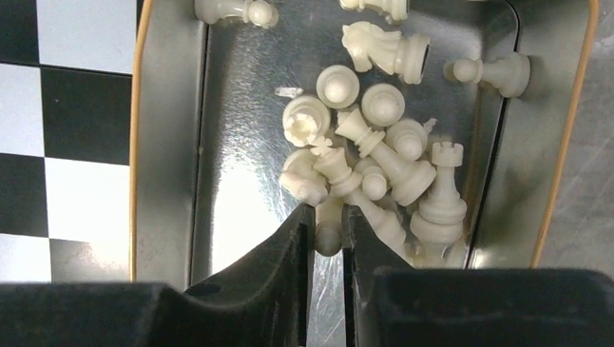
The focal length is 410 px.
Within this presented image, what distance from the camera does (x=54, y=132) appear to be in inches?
6.10

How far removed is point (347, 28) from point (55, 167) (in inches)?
4.63

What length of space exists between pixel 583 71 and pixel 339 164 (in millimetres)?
82

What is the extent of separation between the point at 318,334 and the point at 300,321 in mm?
81

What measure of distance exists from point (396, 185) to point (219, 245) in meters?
0.079

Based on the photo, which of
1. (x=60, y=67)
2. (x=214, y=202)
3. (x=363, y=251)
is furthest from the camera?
(x=214, y=202)

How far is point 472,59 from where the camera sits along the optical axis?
0.487 ft

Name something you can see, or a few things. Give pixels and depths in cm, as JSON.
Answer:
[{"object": "cream pawn", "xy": [325, 233], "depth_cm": 14.9}, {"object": "tan-rimmed metal tray", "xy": [159, 125], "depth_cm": 13.3}]

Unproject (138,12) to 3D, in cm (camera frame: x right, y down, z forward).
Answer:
(-5.6, -5.4, 14.2)

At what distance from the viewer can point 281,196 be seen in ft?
0.555

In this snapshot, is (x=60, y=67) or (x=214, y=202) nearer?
(x=60, y=67)

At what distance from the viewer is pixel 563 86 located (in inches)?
4.38

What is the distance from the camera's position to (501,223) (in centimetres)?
15.0

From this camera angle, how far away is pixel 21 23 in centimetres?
14.6

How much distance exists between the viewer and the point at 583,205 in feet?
0.533

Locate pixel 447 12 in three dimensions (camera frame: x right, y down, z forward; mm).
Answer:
(52, -59, 145)

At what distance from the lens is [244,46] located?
0.155 metres
